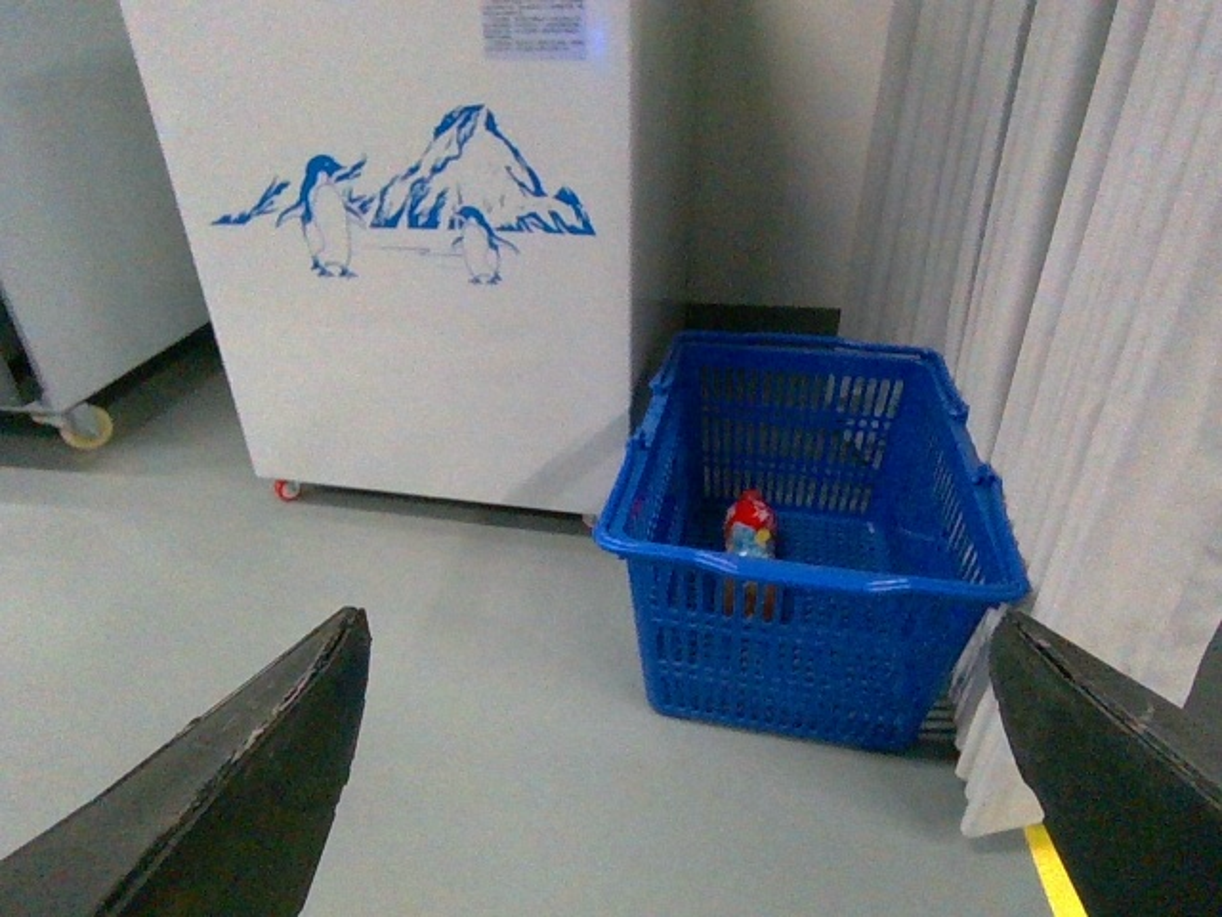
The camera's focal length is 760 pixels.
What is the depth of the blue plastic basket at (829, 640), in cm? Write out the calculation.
Real span ~ 33.5 cm
Opposite edges: (608, 503), (1023, 569)
Span in pixels = sqrt((1023 - 608)**2 + (569 - 503)**2) = 420 px
Distance = focal length * real span / span in pixels = 760 * 33.5 / 420 = 60.6 cm
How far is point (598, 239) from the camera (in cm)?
75.0
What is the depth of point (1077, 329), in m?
0.525
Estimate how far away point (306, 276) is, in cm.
82.2
